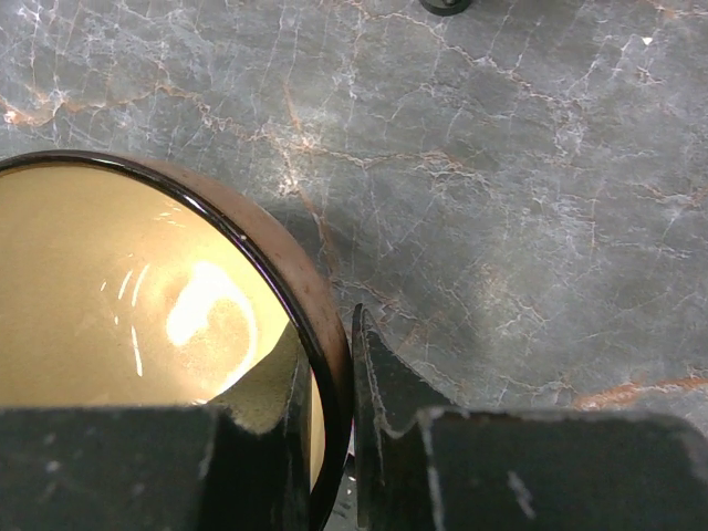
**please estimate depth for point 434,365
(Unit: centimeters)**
19.2

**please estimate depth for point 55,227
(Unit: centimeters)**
14.1

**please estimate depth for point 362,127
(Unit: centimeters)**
18.9

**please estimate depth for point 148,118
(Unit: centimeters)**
20.5

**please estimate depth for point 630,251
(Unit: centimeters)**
17.6

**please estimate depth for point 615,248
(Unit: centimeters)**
17.7

